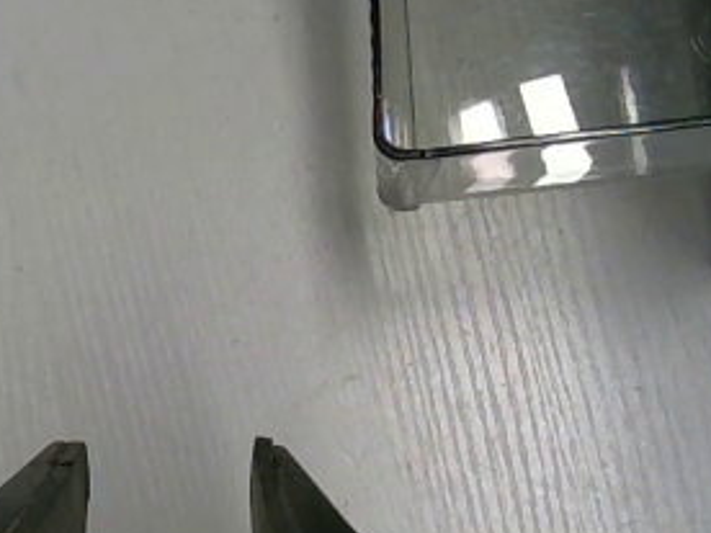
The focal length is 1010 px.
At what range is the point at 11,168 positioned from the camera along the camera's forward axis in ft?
1.02

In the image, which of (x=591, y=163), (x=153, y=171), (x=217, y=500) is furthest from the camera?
(x=153, y=171)

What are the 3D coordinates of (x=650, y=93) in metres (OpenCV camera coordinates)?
(0.085, -0.049, 0.314)

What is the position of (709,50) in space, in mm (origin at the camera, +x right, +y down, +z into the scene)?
(101, -62, 316)

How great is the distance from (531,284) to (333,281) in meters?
0.06

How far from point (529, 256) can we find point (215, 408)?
0.10 m

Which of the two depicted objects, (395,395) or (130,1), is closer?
(395,395)

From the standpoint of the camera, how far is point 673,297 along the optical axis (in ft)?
0.99

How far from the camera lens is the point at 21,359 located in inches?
11.76

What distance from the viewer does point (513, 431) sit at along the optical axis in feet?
0.97

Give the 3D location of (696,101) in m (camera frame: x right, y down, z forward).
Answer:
(0.097, -0.047, 0.313)

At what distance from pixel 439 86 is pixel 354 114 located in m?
0.03

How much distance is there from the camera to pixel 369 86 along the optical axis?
31.6 centimetres

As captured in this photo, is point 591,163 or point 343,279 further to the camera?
point 343,279

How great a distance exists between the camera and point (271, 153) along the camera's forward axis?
312 millimetres

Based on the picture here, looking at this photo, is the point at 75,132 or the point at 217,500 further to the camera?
the point at 75,132

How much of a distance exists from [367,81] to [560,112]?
0.06 m

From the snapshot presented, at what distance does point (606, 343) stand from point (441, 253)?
0.175ft

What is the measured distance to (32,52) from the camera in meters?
0.32

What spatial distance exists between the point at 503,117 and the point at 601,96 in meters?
0.03

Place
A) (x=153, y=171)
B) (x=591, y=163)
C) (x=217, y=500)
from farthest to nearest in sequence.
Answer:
(x=153, y=171), (x=217, y=500), (x=591, y=163)

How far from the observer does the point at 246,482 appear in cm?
29.1

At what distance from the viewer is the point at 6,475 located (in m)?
0.29
